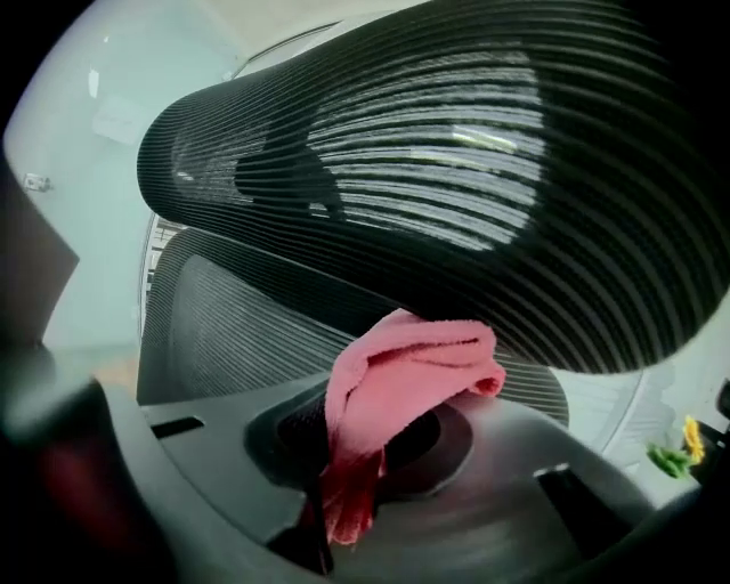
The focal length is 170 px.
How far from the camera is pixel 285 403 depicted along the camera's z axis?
0.205ft

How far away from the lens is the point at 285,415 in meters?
0.06

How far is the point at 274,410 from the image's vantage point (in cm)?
5.6

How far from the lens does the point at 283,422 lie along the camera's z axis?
0.173ft

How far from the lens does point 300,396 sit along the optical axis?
0.229ft

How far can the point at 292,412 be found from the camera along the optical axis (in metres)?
0.06
